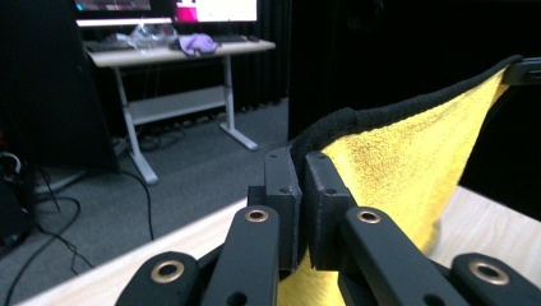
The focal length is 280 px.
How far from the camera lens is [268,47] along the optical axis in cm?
187.1

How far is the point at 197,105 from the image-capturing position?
81.87 inches

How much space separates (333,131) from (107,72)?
2.01m

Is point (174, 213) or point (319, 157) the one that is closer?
point (319, 157)

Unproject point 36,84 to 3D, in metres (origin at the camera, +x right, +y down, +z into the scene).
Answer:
(-1.134, -0.332, 1.329)

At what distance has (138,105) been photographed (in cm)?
183.0

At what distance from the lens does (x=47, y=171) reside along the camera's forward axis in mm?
1784

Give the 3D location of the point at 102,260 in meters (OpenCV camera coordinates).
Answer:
(-0.761, 0.488, 1.246)

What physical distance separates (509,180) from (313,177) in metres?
1.05

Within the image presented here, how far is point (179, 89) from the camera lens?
2091 millimetres

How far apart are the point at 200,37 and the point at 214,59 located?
0.70m

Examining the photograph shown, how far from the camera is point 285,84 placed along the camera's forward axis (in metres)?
2.87

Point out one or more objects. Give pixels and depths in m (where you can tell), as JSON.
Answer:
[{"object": "desk", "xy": [166, 54], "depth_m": 1.392}, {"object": "yellow cloth", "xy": [408, 172]}]

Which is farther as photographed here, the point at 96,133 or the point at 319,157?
the point at 96,133

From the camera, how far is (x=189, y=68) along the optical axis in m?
2.08

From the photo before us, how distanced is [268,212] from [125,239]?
4.989 ft

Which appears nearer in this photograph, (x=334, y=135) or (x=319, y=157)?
(x=319, y=157)

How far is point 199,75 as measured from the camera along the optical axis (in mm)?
2157
